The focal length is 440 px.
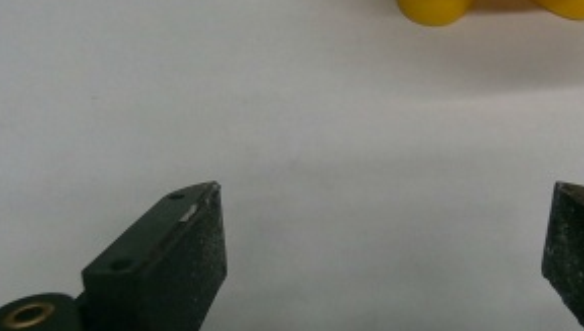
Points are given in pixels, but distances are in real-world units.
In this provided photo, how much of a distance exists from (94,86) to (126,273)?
0.109 m

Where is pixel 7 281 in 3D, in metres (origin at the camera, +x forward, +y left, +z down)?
(0.123, 0.075, 0.031)

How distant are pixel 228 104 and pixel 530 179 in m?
0.102

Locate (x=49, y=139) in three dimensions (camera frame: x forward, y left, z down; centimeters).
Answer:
(14.6, 7.5, -0.8)

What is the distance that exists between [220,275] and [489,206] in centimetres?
8.1

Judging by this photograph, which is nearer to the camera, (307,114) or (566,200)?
(566,200)

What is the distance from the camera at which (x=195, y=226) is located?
8.4cm

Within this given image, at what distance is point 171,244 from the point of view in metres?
0.075

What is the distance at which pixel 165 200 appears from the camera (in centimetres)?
9.1

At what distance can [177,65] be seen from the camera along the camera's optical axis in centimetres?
16.1

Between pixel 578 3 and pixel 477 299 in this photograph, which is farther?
pixel 578 3

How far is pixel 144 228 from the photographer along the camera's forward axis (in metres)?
0.079

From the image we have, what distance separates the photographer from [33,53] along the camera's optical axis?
0.541 ft

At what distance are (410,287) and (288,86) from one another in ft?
0.258

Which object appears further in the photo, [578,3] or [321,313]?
[578,3]

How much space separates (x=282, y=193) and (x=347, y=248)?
2.6 centimetres

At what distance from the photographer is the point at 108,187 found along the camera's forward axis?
0.136 m

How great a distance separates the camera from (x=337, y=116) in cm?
14.7

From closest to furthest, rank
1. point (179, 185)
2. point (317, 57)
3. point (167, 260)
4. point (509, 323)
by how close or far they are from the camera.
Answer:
1. point (167, 260)
2. point (509, 323)
3. point (179, 185)
4. point (317, 57)

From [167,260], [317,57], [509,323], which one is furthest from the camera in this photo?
[317,57]

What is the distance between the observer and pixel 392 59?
16.0cm

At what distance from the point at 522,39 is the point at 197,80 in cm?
12.3

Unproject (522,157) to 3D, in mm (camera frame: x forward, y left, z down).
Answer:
(137, -75, -3)
